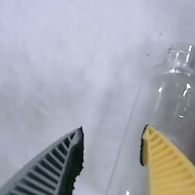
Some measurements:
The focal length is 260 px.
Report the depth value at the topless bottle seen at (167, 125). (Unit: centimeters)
About 18.3cm from the camera.
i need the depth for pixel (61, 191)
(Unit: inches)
Roughly 3.6in.
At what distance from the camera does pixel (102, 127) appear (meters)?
It's about 0.180m away.
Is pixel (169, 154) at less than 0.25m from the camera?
Yes.
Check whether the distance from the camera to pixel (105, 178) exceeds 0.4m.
No.
